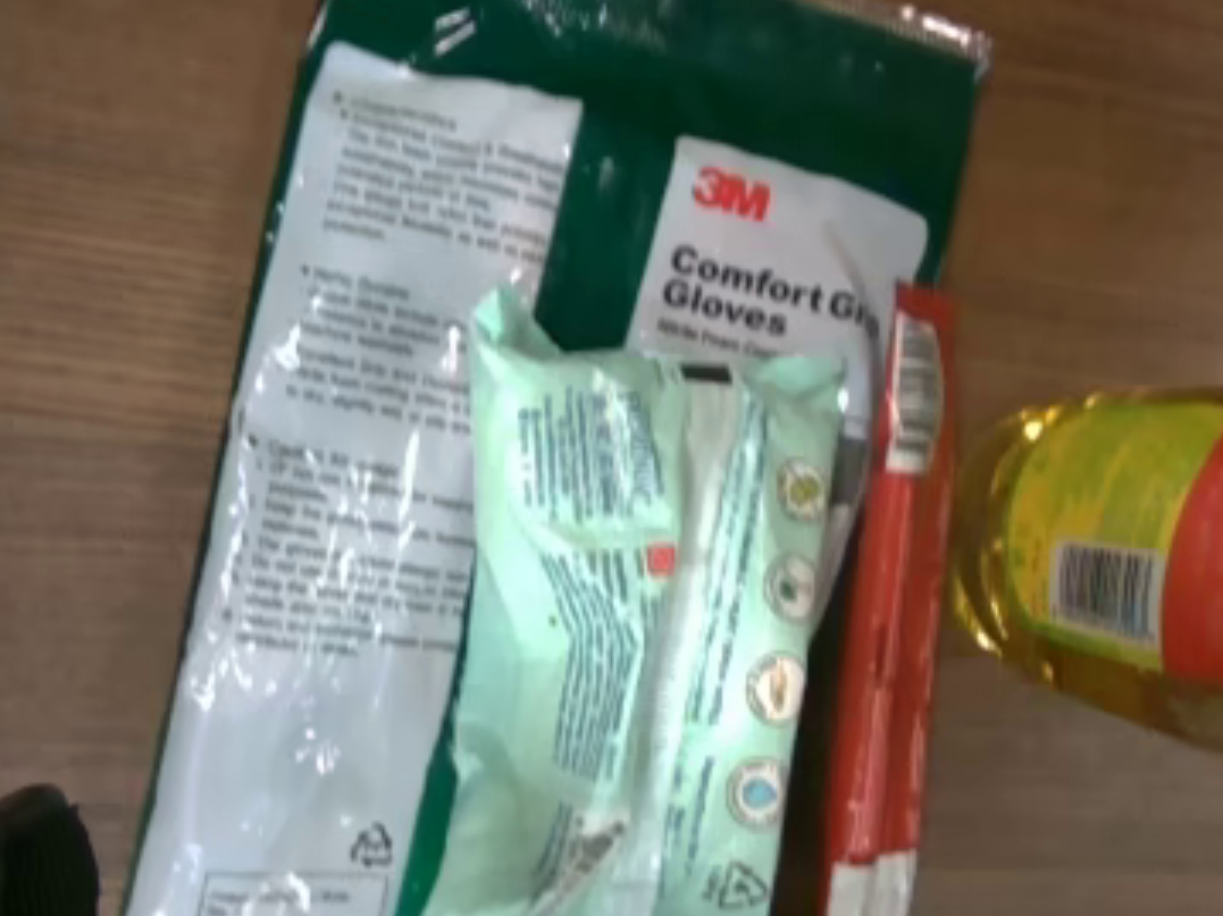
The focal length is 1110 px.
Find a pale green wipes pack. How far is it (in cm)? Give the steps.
Position in the image: (655, 458)
Edge pixels: (469, 641), (801, 682)
Span in the image = √((801 − 469)² + (682 − 641)²) = 335 px
Real span ≈ 6.3 cm
Depth = focal length × real span / span in the image = 1110 × 6.3 / 335 = 20.9 cm
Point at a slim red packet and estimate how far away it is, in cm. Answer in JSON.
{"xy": [884, 706], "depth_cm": 23.0}
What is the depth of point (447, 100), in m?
0.215
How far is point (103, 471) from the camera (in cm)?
21.3
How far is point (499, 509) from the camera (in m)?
0.193
